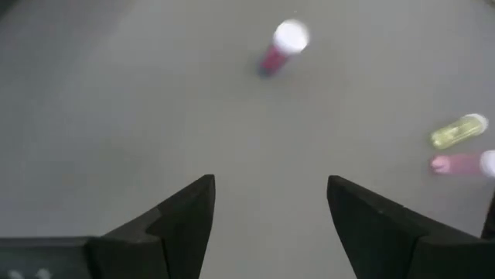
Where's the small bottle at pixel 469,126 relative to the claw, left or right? right
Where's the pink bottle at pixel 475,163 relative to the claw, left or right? right
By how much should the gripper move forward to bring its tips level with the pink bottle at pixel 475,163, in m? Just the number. 0.134
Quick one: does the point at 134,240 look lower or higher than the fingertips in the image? lower
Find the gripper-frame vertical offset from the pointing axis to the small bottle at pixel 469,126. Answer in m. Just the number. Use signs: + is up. -0.028
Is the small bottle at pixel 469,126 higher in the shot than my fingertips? yes
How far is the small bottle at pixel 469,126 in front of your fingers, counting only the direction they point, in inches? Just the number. 7.5
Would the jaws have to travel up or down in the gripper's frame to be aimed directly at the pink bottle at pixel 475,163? down
